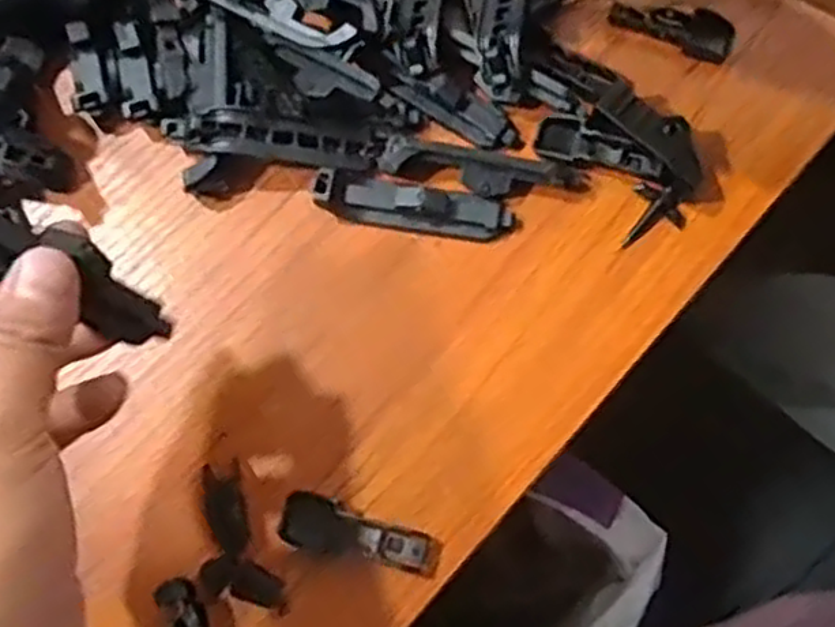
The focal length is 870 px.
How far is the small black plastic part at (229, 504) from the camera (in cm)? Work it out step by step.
Endpoints: (220, 469), (232, 557)
Physical size ≈ 3.1 cm
Size in pixels = √((232 - 220)² + (557 - 469)²) = 89 px
Distance = focal length · physical size / size in pixels = 870 · 3.1 / 89 = 30.3 cm
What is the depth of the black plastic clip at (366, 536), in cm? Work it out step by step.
Endpoints: (281, 511), (437, 564)
Physical size ≈ 5.7 cm
Size in pixels = √((437 - 281)² + (564 - 511)²) = 165 px
Distance = focal length · physical size / size in pixels = 870 · 5.7 / 165 = 30.1 cm
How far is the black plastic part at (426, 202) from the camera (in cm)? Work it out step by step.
Endpoints: (312, 189), (515, 227)
Physical size ≈ 7.9 cm
Size in pixels = √((515 - 312)² + (227 - 189)²) = 207 px
Distance = focal length · physical size / size in pixels = 870 · 7.9 / 207 = 33.2 cm
